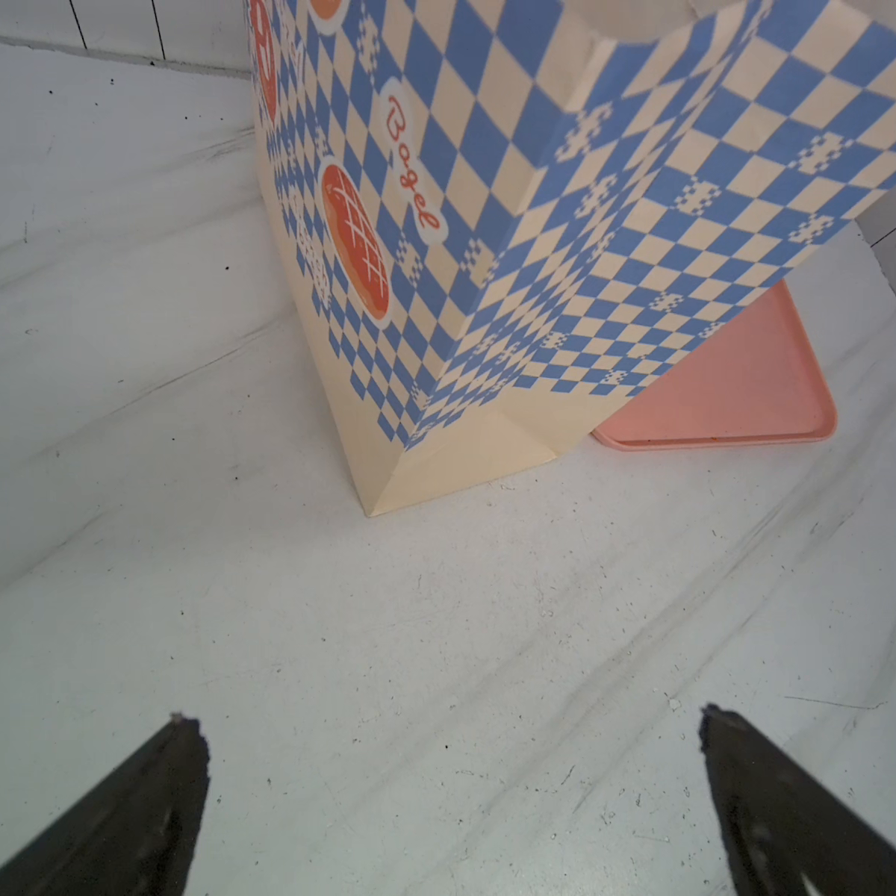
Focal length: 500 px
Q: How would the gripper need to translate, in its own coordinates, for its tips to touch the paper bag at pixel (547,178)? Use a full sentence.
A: For the jaws to reach the paper bag, they need to travel 22 mm to the right, 88 mm up and 51 mm forward.
